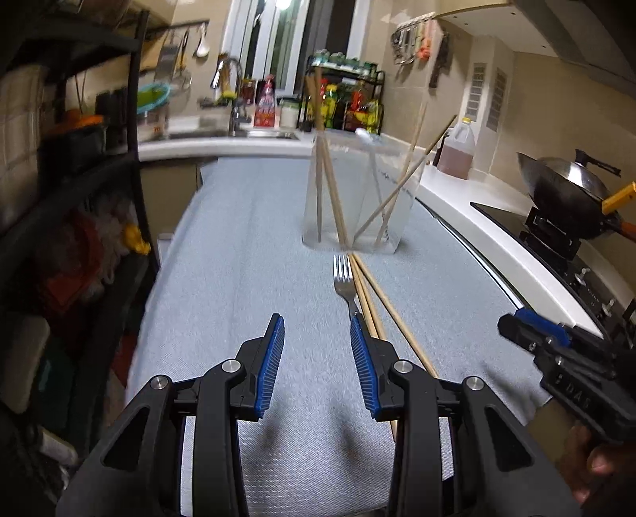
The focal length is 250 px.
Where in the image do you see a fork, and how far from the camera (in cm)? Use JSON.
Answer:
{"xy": [344, 278], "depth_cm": 28.8}

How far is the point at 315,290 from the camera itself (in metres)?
0.264

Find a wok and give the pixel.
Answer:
[566, 183]

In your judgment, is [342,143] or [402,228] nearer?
[342,143]

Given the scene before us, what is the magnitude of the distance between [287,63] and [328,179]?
4.077ft

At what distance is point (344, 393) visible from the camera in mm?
170

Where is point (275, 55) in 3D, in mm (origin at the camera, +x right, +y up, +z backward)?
(-240, 1126, -992)

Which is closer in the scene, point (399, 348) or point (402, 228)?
point (399, 348)

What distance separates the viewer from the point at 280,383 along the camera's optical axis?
17.0 cm

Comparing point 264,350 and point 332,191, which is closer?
point 264,350

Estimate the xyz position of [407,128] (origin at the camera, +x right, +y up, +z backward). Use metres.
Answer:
(0.387, 0.565, -0.905)

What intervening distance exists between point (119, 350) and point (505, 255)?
90.7cm

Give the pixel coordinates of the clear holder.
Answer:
(358, 195)

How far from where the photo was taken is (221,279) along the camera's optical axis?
0.254 metres

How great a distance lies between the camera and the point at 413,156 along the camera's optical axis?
27.3 centimetres

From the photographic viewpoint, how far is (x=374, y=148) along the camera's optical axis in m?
0.261

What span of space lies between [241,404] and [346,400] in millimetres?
130

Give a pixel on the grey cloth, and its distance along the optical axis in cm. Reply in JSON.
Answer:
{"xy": [247, 247], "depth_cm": 31.3}

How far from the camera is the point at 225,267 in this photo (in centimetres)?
27.3

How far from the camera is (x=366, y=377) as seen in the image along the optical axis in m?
0.081

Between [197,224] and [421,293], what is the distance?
0.335 m
